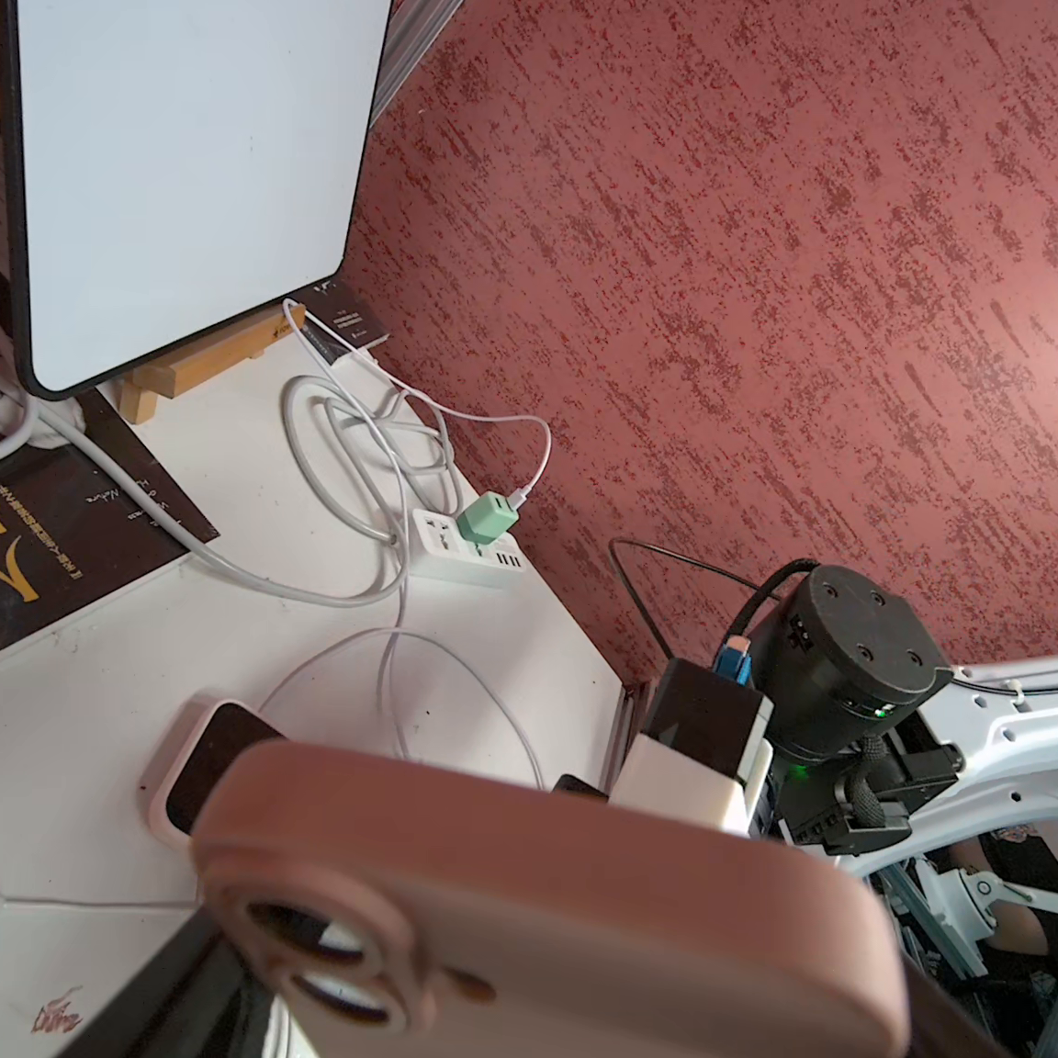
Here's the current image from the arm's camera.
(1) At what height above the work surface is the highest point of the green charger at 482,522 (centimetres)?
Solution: Its top is 7.3 cm up.
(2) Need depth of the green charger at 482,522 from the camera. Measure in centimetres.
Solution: It's roughly 59.5 cm from the lens.
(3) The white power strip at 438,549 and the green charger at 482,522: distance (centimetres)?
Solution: Close to 5.6 cm.
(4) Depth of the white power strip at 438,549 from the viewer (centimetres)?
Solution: 56.1 cm.
